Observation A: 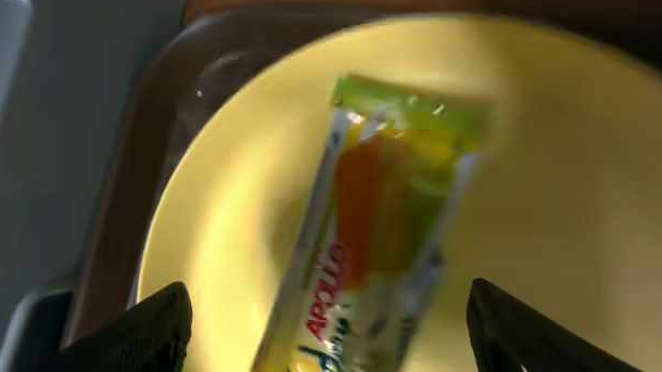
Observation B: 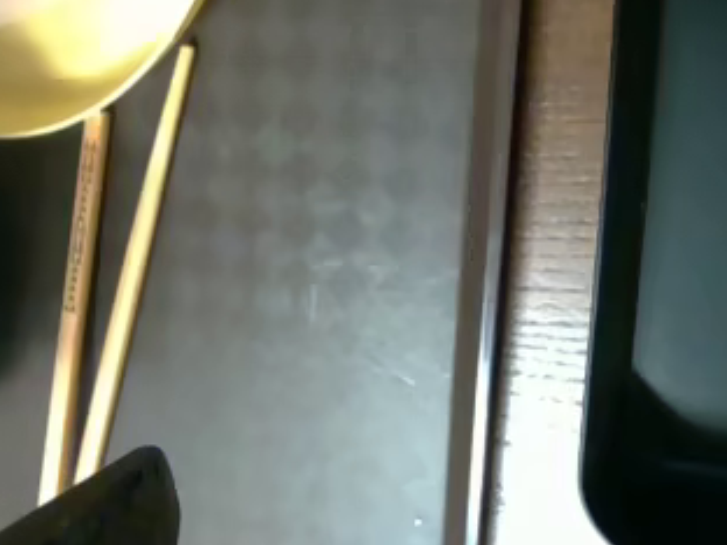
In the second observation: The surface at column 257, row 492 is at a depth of 0.286 m.
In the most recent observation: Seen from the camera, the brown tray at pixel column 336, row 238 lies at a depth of 0.248 m.
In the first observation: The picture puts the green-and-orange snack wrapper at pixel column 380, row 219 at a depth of 0.111 m.
